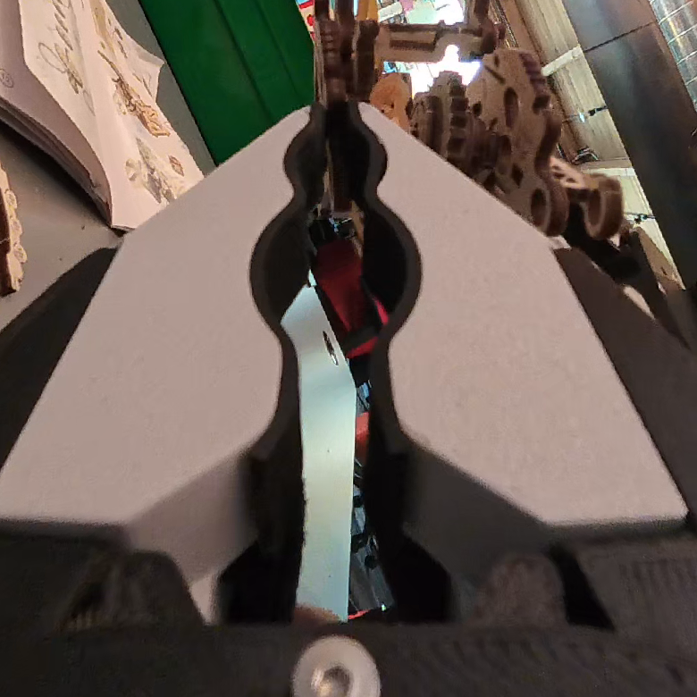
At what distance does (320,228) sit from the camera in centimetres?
210.7

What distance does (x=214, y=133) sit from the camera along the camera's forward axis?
19.67 inches

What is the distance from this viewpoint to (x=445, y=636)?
0.058m

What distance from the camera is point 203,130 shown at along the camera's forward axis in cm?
49.9

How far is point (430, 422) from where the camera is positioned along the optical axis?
75 millimetres
